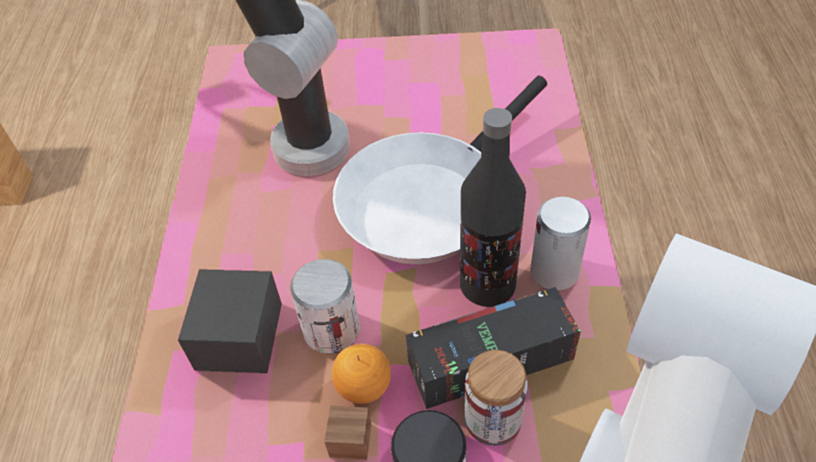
By my estimate, the can at <559, 243> is 36.6 in from the camera.
A string stretched from the can at <559, 243> to the box at <497, 327> would measure 5.1 in.
Seen from the camera, the surface at <147, 271> lies at a depth of 77.6 in.
Between the jar at <495, 397> and the surface at <759, 218>, the distance is 57.8 in.
The depth of the box at <497, 327> is 35.5 in.
The jar at <495, 397> lies at roughly 31.3 in from the camera.
From where the picture was taken, the surface at <583, 294> is about 39.7 in away.
